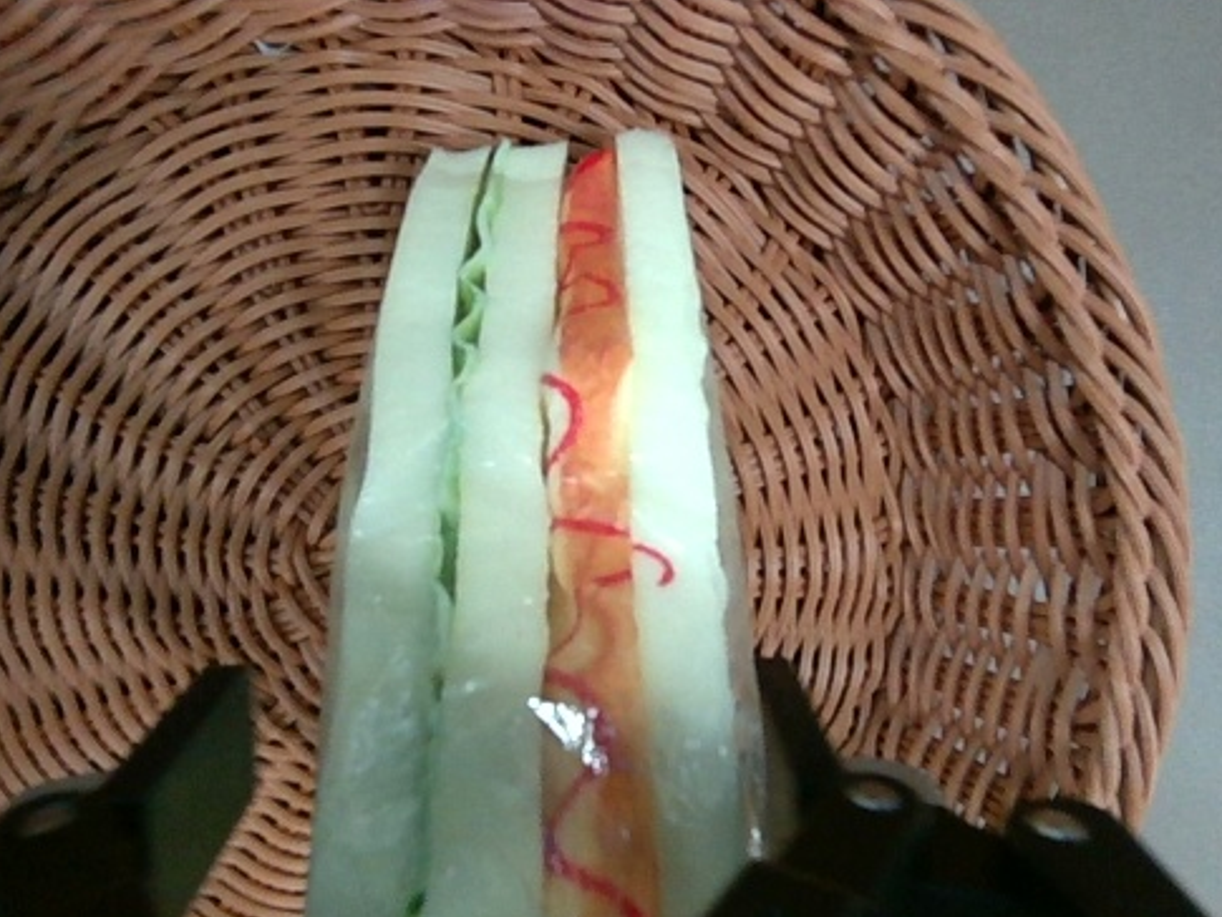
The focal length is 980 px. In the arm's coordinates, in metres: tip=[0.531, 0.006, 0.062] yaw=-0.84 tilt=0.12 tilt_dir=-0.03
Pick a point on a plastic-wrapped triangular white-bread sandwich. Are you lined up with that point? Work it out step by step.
Plastic-wrapped triangular white-bread sandwich: pixel (540, 757)
Where the gripper would land: (566, 690)
Offset right in the image: about -0.004 m
Offset up in the image: about 0.013 m, ignoring height (the point only appears below the landing spot because of the viewpoint)
Image right, in the arm's axes = (cos(yaw), sin(yaw)) = (cos(-0.84), sin(-0.84)) = (0.667, -0.745)
Image up, in the arm's axes = (-sin(yaw), cos(yaw)) = (0.745, 0.667)
Move = offset right * image right + offset up * image up = -0.004 * (0.667, -0.745) + 0.013 * (0.745, 0.667) = (0.007, 0.012) m
Target = tip + move = (0.531, 0.006) + (0.007, 0.012) = (0.538, 0.018) m
Length of the move = sqrt(0.007^2 + 0.012^2) = 0.014 m
Lined up (within 0.02 m)? 0.014 < 0.02, so yes
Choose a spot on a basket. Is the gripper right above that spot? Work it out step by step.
Basket: pixel (165, 13)
Where the gripper would land: (566, 690)
Offset right in the image: about -0.071 m
Offset up in the image: about 0.119 m
Image right, in the arm's axes = (cos(yaw), sin(yaw)) = (cos(-0.84), sin(-0.84)) = (0.667, -0.745)
Image up, in the arm's axes = (-sin(yaw), cos(yaw)) = (0.745, 0.667)
Move = offset right * image right + offset up * image up = -0.071 * (0.667, -0.745) + 0.119 * (0.745, 0.667) = (0.041, 0.132) m
Target = tip + move = (0.531, 0.006) + (0.041, 0.132) = (0.572, 0.138) m
Length of the move = sqrt(0.041^2 + 0.132^2) = 0.138 m
Lined up (within 0.02 m)? 0.138 >= 0.02, so no
